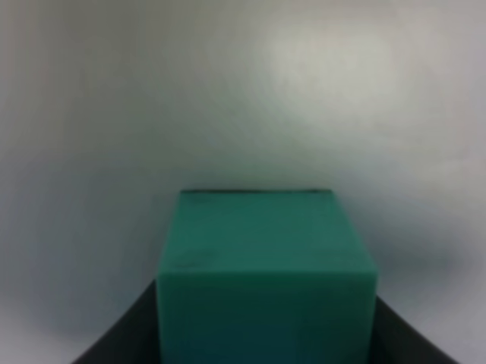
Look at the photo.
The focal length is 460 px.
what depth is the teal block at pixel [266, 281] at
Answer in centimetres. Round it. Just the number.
9

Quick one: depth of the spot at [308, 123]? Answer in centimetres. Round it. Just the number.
11

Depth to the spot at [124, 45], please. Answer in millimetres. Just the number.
106

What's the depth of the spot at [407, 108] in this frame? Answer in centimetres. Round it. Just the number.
11

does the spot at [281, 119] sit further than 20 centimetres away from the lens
Nope.

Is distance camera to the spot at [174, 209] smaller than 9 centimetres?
Nope.

